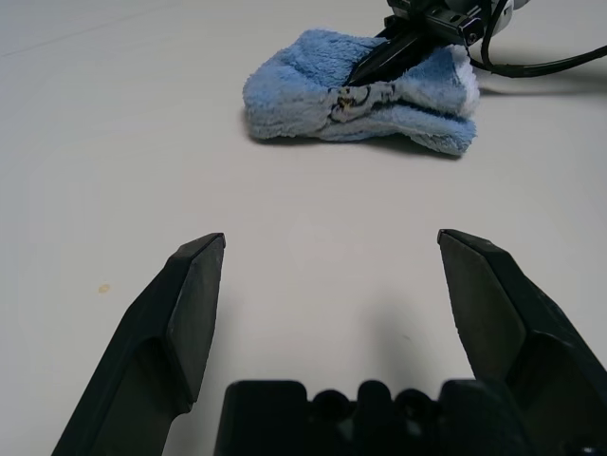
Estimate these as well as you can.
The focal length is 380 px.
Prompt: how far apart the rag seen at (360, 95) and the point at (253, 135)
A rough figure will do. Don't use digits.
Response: Eighty-four millimetres

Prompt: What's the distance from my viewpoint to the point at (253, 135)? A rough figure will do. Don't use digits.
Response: Two hundred eighty-four millimetres

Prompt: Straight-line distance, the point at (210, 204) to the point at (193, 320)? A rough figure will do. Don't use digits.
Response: One hundred fifty-nine millimetres

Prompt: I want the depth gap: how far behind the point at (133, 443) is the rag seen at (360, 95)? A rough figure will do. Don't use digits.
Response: One hundred eighty-five millimetres

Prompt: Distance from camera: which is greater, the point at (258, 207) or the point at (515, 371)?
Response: The point at (258, 207)

